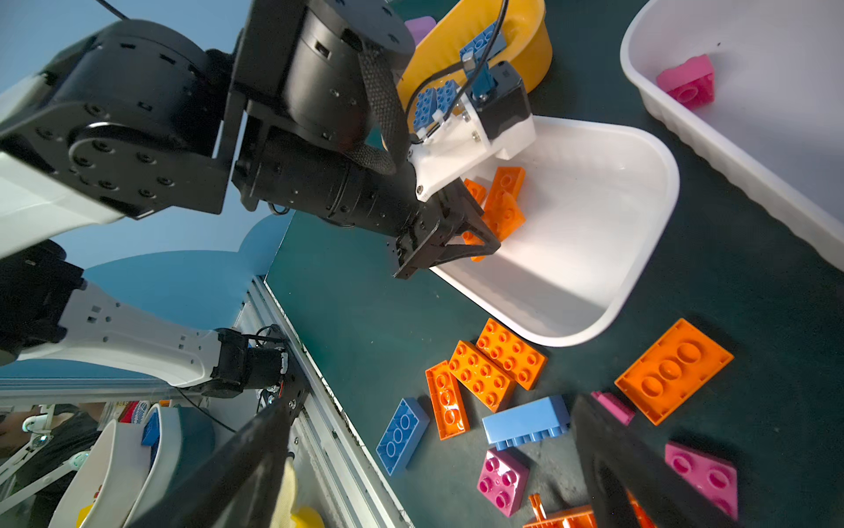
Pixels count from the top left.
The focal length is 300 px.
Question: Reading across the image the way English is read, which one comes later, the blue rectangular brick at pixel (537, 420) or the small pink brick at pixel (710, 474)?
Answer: The small pink brick

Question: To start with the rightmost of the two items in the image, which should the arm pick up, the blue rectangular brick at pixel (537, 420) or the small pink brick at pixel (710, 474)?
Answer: The small pink brick

